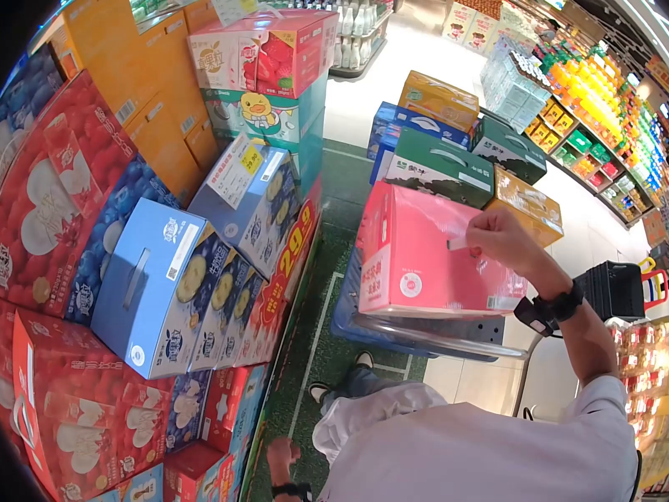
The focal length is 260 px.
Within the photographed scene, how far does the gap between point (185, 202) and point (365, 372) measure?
102.9 cm

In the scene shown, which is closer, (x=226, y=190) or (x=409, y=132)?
(x=226, y=190)

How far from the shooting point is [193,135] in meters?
0.534

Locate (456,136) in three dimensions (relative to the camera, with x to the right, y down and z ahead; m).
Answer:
(0.409, -0.398, 0.749)

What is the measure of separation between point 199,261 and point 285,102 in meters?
0.351

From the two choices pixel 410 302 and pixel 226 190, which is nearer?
pixel 410 302

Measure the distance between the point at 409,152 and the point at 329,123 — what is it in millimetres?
1567

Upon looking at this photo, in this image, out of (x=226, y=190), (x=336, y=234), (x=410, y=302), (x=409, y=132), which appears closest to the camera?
(x=410, y=302)

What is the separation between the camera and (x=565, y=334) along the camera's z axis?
23.4 cm

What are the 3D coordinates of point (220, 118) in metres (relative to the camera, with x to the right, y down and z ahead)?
(-0.298, -0.337, 0.551)

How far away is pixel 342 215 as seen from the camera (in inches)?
65.84

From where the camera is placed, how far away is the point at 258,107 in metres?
0.495

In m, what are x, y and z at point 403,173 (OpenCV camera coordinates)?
(0.165, -0.191, 0.593)

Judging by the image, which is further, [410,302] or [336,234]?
[336,234]

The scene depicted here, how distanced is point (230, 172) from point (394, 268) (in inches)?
15.19

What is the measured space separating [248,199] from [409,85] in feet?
2.010

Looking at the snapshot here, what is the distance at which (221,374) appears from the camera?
0.670 m

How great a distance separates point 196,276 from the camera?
0.368m

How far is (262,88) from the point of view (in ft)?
1.370

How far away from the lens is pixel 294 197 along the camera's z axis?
0.751 m

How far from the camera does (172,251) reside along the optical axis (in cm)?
33.9

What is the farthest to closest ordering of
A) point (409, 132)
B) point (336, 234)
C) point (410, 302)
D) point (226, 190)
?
1. point (336, 234)
2. point (409, 132)
3. point (226, 190)
4. point (410, 302)

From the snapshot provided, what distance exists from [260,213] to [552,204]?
0.837 m
